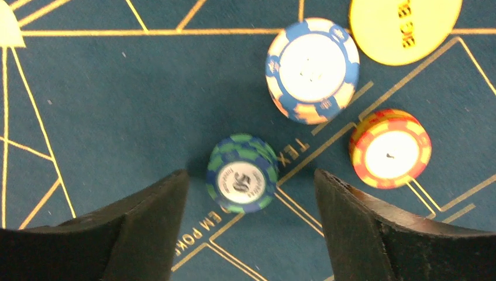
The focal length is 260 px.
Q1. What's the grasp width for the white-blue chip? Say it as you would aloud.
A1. four centimetres

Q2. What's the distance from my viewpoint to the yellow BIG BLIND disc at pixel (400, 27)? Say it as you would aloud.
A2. twelve centimetres

